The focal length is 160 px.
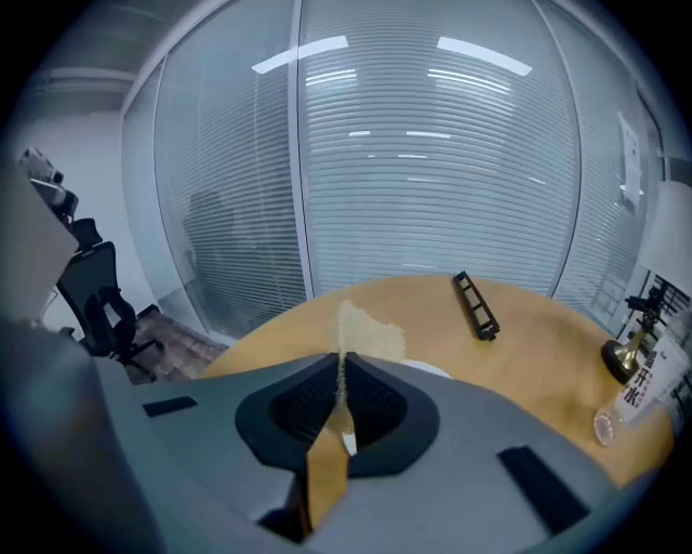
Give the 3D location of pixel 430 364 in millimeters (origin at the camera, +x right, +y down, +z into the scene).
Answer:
(126, 133, 212)

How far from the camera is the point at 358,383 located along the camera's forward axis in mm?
81

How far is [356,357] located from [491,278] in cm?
66.1

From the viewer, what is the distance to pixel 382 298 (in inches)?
15.14

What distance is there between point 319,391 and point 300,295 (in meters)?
0.67

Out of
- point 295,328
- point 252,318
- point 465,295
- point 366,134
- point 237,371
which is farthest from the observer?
point 252,318

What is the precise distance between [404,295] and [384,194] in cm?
31.2

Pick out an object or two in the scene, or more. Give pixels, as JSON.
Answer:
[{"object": "plate", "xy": [426, 367]}]

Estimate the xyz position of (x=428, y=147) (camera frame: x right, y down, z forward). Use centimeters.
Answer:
(23.9, -37.3, 37.6)

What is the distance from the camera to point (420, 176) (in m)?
0.42

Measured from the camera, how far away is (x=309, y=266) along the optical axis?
0.61 m

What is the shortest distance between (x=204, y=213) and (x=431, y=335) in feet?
3.39

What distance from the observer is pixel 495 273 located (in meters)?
0.48

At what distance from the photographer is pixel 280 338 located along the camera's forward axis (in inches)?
10.75

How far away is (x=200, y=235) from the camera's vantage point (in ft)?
2.33

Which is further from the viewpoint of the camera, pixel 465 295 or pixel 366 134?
pixel 366 134

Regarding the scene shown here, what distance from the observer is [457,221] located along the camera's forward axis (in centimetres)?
44.6

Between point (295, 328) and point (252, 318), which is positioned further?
point (252, 318)
